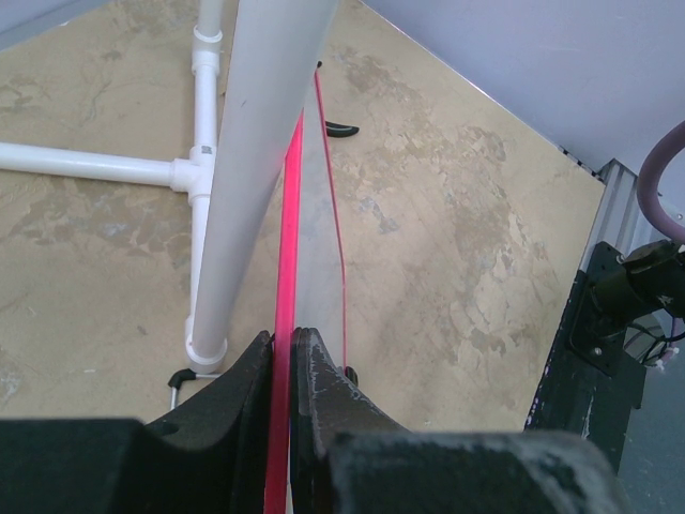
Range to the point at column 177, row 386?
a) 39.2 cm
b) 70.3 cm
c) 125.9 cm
a
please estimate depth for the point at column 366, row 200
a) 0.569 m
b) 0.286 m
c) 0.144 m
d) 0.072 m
a
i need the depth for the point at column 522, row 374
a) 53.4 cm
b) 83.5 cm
a
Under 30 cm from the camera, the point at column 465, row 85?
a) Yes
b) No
b
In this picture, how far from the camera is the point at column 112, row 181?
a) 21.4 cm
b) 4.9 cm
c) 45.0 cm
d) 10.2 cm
c
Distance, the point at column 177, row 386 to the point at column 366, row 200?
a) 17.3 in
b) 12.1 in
b
